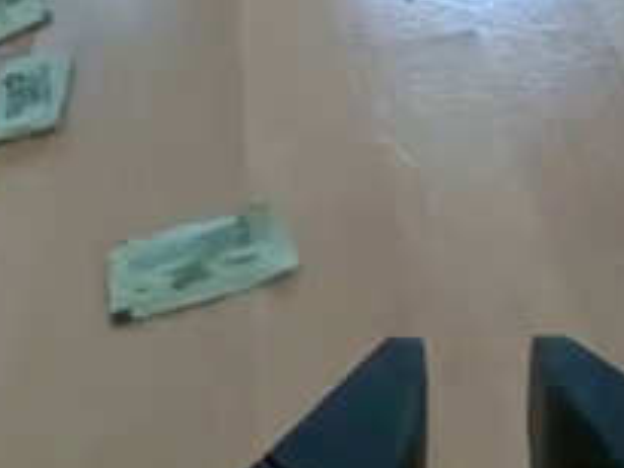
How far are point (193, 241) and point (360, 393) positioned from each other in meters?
0.245

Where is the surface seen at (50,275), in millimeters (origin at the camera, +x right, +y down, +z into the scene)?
(-87, 13, 332)

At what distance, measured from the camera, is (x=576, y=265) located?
29.4cm

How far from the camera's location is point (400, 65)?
1.249ft

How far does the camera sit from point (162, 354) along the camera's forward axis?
29.9 cm

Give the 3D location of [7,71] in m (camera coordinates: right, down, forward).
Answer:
(-0.130, -0.070, 0.426)

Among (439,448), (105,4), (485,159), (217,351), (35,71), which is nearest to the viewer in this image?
(439,448)

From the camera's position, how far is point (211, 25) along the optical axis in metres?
0.426

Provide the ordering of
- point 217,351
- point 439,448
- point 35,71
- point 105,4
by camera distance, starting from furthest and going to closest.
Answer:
point 105,4
point 35,71
point 217,351
point 439,448

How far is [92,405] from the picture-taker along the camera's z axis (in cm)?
28.9

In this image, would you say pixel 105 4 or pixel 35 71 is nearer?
pixel 35 71

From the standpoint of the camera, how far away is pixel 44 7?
46.2cm

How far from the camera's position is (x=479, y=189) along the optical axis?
324 mm

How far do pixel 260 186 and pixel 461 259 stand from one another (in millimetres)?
80

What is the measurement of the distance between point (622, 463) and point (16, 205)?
0.317 meters

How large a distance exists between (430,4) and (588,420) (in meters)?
0.346

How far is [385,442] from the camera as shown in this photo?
0.258ft

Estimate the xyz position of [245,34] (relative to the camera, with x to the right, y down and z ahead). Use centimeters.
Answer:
(-2.8, -8.4, 41.6)

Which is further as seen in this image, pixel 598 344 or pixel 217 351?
pixel 217 351

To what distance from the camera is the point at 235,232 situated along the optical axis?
1.083ft

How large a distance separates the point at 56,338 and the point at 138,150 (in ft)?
0.293

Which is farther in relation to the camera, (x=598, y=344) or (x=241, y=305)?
(x=241, y=305)

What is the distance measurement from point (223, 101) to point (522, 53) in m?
0.117
